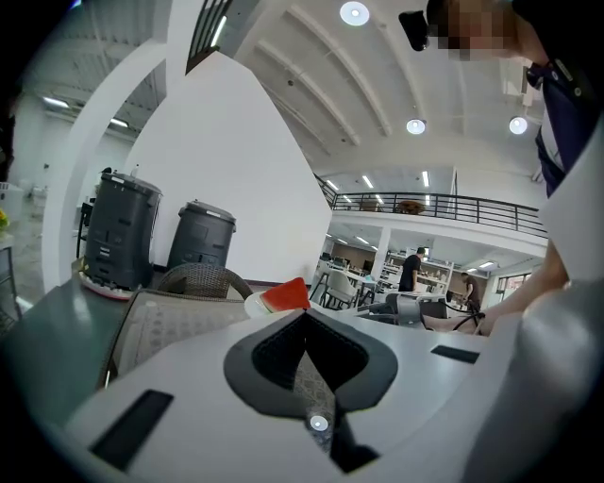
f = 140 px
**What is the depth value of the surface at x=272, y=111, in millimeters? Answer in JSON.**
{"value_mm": 1916}

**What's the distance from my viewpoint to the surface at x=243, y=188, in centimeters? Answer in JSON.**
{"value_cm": 196.5}

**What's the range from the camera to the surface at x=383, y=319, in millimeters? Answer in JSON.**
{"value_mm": 162}

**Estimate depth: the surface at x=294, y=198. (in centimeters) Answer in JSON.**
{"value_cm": 265.0}

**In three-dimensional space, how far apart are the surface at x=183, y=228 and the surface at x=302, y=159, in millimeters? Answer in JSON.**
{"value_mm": 2377}

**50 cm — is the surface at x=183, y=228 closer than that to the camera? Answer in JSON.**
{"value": false}

